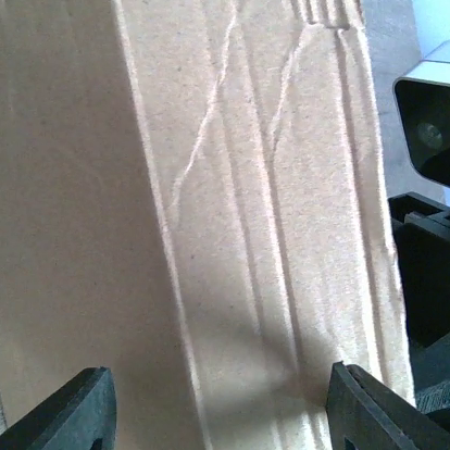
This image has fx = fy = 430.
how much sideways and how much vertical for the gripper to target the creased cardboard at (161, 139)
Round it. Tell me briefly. Move 1 cm left and 5 cm up to align with the creased cardboard at (161, 139).
